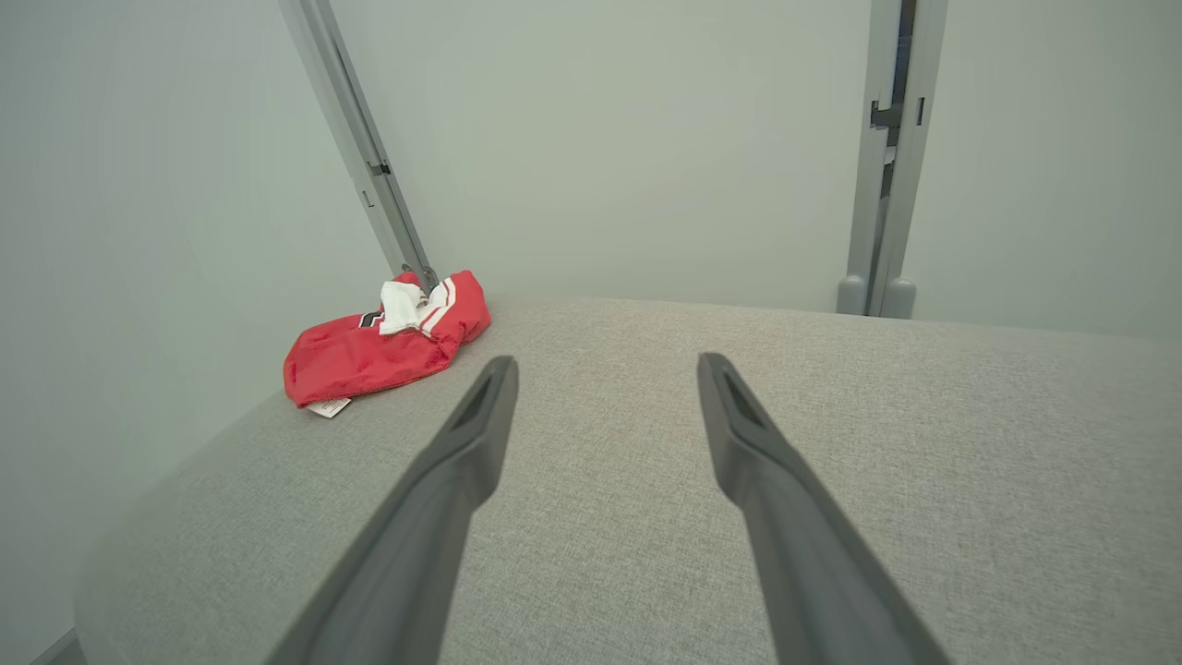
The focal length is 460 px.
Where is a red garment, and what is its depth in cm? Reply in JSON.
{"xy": [346, 361], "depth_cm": 47.7}
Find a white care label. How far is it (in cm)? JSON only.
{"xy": [326, 407], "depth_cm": 44.3}
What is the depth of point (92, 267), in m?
0.611
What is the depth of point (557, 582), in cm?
25.7
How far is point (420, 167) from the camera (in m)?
1.030
